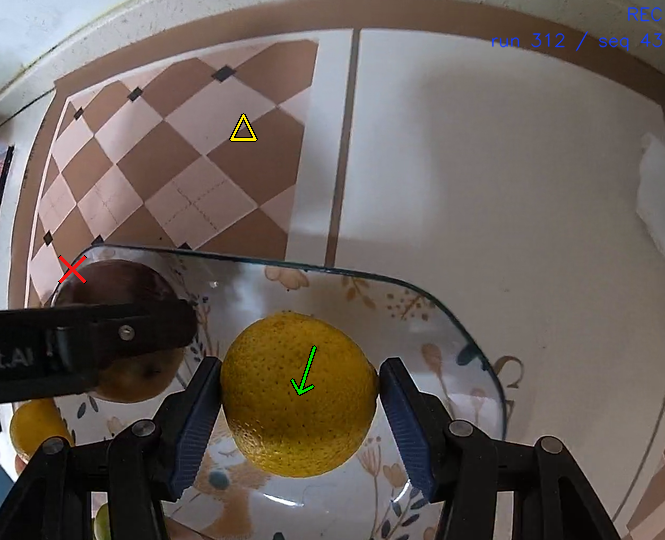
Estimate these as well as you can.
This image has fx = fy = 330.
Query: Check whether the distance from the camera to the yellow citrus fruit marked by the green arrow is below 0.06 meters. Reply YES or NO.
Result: NO.
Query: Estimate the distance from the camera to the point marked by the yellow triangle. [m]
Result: Roughly 0.167 meters.
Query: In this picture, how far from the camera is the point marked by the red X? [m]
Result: Roughly 0.156 meters.
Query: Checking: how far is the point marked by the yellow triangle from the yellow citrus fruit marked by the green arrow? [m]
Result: Roughly 0.145 meters.
